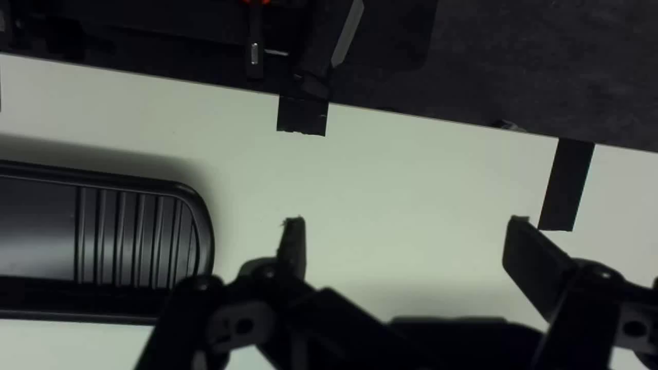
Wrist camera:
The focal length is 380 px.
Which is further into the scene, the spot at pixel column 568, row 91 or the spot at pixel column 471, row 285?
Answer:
The spot at pixel column 568, row 91
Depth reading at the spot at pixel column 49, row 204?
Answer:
Approximately 34.9cm
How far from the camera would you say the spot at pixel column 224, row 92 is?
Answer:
Approximately 35.8cm
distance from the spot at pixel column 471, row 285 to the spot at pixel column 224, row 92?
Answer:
Approximately 36.5cm
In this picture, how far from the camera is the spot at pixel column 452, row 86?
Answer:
Approximately 110.5cm
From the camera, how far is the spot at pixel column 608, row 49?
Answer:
Approximately 115.3cm
